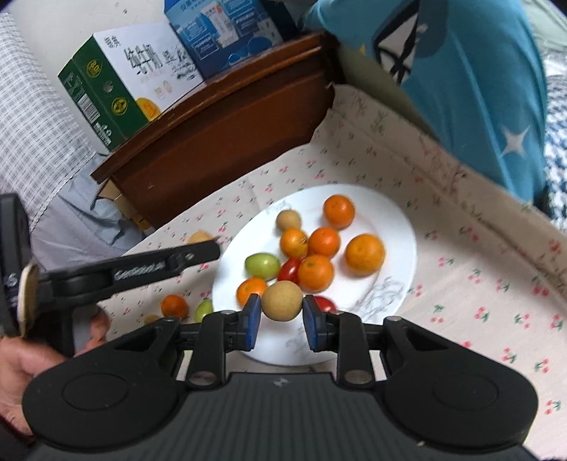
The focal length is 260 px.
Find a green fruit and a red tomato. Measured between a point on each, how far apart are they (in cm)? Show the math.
Green fruit: pixel (260, 265), depth ≈ 25.0 cm
Red tomato: pixel (288, 272), depth ≈ 23.9 cm
Gap across the image ≈ 2.6 cm
Depth gap = 25.0 - 23.9 = 1.1 cm
Straight-line distance = √(gap across the image² + depth gap²) = √(2.6² + 1.1²) = 2.8 cm
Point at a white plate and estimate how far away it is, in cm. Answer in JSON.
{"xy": [375, 296], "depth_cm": 19.4}
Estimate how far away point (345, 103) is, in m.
0.329
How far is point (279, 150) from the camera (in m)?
0.437
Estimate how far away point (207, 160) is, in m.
0.438
